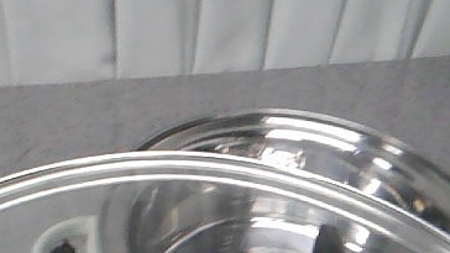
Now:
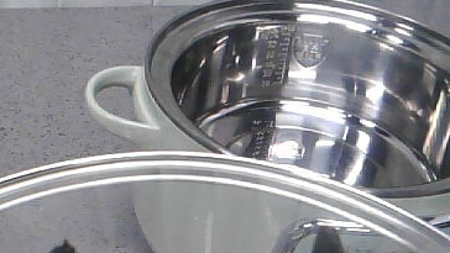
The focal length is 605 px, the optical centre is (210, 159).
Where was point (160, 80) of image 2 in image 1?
[114, 239]
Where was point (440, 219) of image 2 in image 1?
out of view
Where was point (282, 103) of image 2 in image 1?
[253, 220]
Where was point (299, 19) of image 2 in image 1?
[270, 135]
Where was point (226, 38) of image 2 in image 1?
hidden
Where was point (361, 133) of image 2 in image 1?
out of view
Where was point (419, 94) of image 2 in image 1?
hidden
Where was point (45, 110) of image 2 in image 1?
out of view
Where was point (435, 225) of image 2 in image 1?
out of view
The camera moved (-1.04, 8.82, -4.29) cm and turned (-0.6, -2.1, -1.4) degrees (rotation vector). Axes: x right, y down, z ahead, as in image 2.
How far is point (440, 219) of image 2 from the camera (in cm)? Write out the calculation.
Same point in image 1: out of view, so can't triangulate
Estimated depth ≈ 31.2 cm
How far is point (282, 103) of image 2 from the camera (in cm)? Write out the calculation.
Same point in image 1: (253, 220)
Lens distortion: small
Corrected for the turn = (253, 220) rotated by (0.6, 2.1, 1.4) degrees = (274, 215)
Parallax in y = 215 − 103 = 112 px
Pixels from centre = 215 − 159 = 56 px
Depth = (focal length × move down − pixels from centre × move ahead) / parallax = (605 × 8.82 − 56 × (-4.29)) / 112 = (5336.1 − (-240.24)) / 112 = 5576.34 / 112 = 49.8 cm
